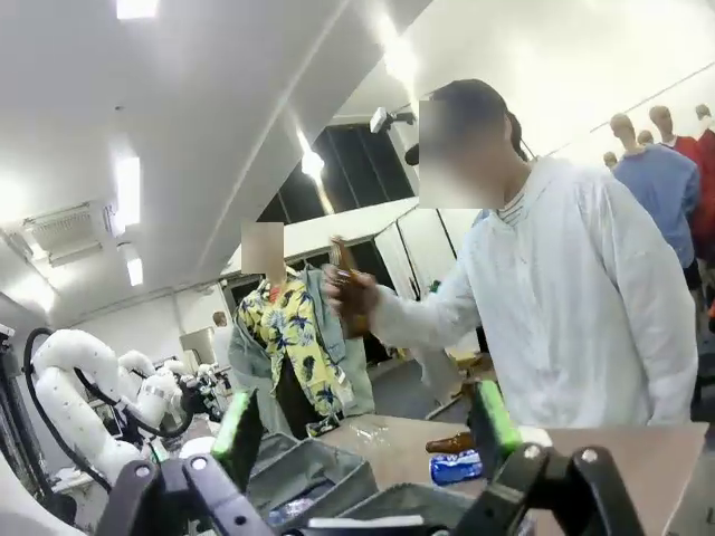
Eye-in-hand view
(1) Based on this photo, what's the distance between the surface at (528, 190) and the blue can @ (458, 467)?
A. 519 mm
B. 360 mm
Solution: A.
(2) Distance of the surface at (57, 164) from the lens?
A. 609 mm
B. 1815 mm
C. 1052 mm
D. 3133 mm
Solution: B.
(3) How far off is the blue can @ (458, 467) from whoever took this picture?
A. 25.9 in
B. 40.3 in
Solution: A.
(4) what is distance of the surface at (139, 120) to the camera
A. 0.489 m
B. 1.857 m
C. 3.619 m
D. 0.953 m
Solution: B.
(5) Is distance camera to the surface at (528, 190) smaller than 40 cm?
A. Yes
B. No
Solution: B.
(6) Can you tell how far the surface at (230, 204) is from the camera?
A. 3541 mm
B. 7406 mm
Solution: A.
